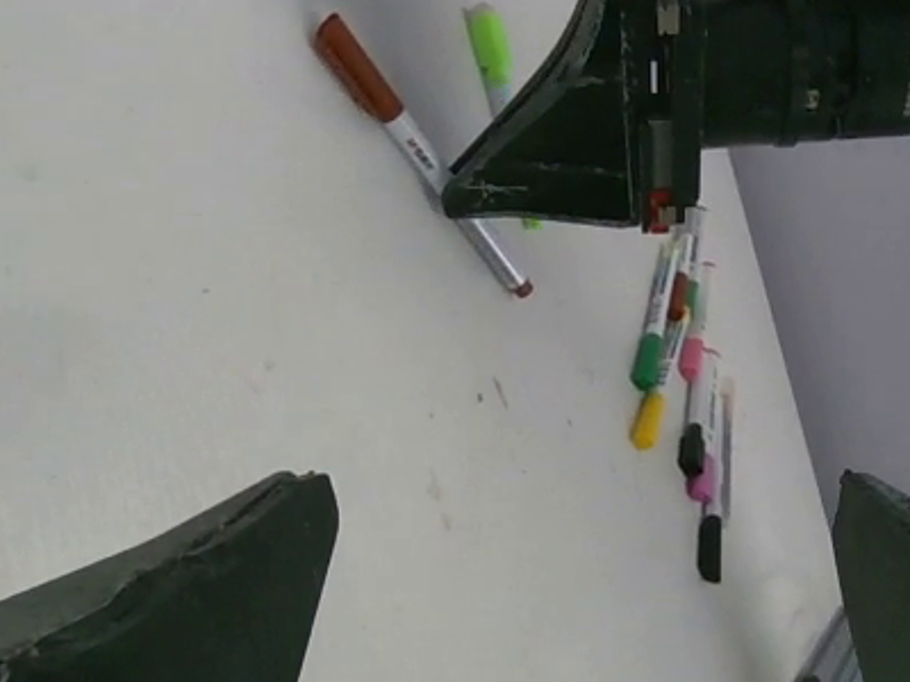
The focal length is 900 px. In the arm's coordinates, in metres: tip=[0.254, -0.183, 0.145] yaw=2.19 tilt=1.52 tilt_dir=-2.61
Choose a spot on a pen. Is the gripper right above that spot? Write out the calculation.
Pen: pixel (335, 44)
Spot straight below the gripper: (106, 616)
Gap right in the picture: about 0.009 m
Gap up in the picture: about 0.214 m
Picture right, in the arm's axes = (cos(yaw), sin(yaw)) = (cos(2.19), sin(2.19)) = (-0.580, 0.814)
Picture up, in the arm's axes = (-sin(yaw), cos(yaw)) = (-0.814, -0.580)
Move = gap right * picture right + gap up * picture up = 0.009 * (-0.580, 0.814) + 0.214 * (-0.814, -0.580) = (-0.179, -0.117) m
Target = tip + move = (0.254, -0.183) + (-0.179, -0.117) = (0.075, -0.300) m
Distance to move = sqrt((-0.179)^2 + (-0.117)^2) = 0.214 m
Lined up (within 0.02 m)? 0.214 >= 0.02, so no
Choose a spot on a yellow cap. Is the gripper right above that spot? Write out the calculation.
Yellow cap: pixel (649, 419)
Spot straight below the gripper: (106, 616)
Gap right in the picture: about 0.267 m
Gap up in the picture: about 0.192 m
Picture right, in the arm's axes = (cos(yaw), sin(yaw)) = (cos(2.19), sin(2.19)) = (-0.580, 0.814)
Picture up, in the arm's axes = (-sin(yaw), cos(yaw)) = (-0.814, -0.580)
Move = gap right * picture right + gap up * picture up = 0.267 * (-0.580, 0.814) + 0.192 * (-0.814, -0.580) = (-0.311, 0.106) m
Target = tip + move = (0.254, -0.183) + (-0.311, 0.106) = (-0.057, -0.077) m
Distance to move = sqrt((-0.311)^2 + 0.106^2) = 0.329 m
Lined up (within 0.02 m)? 0.329 >= 0.02, so no
